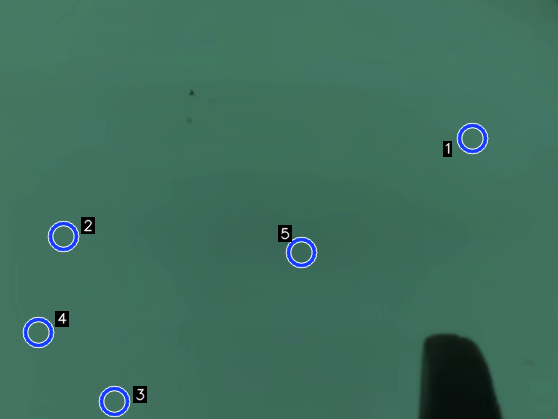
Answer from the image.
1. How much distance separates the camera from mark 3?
approx. 45.3 centimeters
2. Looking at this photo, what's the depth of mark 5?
approx. 48.4 centimeters
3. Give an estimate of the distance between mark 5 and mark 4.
approx. 14.9 centimeters
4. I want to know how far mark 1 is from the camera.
approx. 51.1 centimeters
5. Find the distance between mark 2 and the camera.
approx. 49.5 centimeters
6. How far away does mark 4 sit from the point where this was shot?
approx. 47.1 centimeters
